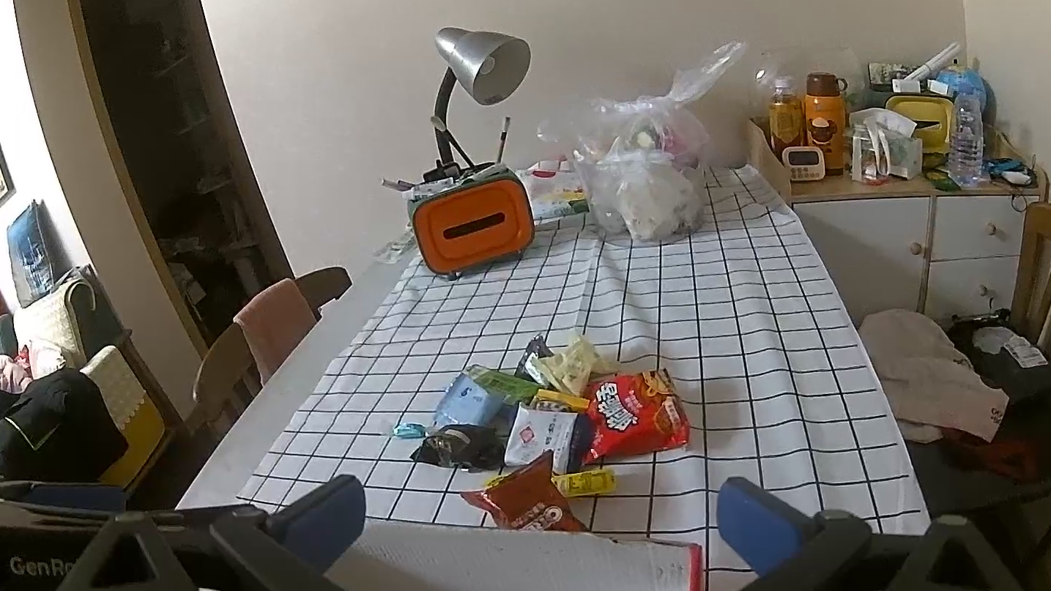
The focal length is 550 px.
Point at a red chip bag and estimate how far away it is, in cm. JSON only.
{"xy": [638, 415], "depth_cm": 47.5}
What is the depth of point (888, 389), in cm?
77.4
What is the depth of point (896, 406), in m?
0.754
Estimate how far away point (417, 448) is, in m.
0.524
